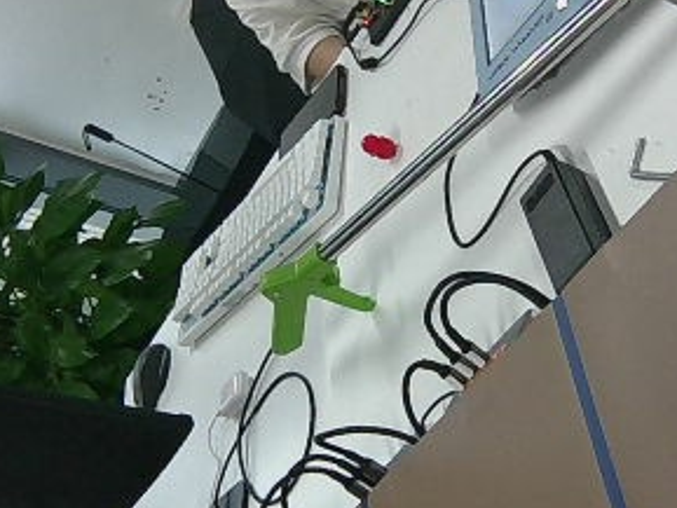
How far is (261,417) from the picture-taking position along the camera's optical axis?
1.22 meters

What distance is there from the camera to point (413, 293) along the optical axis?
992 millimetres

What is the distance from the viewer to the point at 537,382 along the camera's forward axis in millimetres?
658

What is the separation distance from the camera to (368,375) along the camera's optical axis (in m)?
1.02

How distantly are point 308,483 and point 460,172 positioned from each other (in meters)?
0.34

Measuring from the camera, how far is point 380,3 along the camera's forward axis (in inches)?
48.15

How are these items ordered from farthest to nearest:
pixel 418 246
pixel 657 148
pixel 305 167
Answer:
pixel 305 167
pixel 418 246
pixel 657 148

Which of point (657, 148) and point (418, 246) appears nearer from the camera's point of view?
point (657, 148)

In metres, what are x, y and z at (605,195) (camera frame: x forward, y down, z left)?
(0.772, -0.042, -0.192)

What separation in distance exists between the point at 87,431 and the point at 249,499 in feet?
0.85

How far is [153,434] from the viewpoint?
0.99m

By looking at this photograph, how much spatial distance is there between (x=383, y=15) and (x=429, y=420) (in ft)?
1.78

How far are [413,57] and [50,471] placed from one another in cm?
54.3

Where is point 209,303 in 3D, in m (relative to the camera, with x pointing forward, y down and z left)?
(1.425, 0.063, 0.166)

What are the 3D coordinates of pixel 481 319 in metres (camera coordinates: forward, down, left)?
(0.854, 0.052, -0.113)

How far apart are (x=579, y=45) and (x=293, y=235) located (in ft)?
1.72

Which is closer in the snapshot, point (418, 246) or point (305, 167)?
point (418, 246)

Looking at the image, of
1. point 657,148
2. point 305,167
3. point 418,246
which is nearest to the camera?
point 657,148

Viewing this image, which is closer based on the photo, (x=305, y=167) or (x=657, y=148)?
(x=657, y=148)

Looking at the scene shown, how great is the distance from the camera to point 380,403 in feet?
3.23

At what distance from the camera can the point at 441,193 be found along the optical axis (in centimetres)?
99.4

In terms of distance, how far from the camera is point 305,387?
1138 mm
